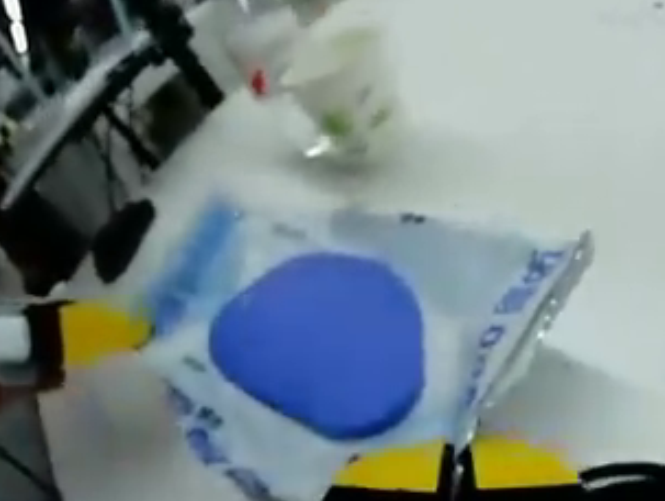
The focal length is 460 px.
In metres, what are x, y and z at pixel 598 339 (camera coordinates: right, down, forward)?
(0.104, 0.037, 0.161)

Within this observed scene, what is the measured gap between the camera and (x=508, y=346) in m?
0.116

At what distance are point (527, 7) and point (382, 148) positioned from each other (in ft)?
0.725

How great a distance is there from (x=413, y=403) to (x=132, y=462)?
0.229m

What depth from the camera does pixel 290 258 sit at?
0.220 m

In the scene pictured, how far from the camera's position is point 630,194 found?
190mm

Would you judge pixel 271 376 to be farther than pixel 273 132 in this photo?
No

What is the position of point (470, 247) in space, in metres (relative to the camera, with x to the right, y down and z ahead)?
(0.048, -0.001, 0.158)

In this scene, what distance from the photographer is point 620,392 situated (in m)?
0.144

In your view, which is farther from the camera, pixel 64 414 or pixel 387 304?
pixel 64 414

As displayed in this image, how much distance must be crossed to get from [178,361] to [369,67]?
196 millimetres

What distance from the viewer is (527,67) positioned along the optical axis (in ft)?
0.987

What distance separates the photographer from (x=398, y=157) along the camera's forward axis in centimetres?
31.1

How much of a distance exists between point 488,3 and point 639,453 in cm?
43.5

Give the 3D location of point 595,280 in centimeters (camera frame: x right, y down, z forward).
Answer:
(11.2, 1.4, 17.7)

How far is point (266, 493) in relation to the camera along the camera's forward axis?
162mm

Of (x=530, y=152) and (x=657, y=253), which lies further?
(x=530, y=152)

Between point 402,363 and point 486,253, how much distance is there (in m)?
0.047

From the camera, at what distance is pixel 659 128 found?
202 millimetres

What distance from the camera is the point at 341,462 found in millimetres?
148

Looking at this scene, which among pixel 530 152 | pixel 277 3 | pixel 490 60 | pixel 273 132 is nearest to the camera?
pixel 530 152

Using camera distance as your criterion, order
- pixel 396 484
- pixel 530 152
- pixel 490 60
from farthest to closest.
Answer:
pixel 490 60, pixel 530 152, pixel 396 484

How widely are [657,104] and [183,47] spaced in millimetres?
638
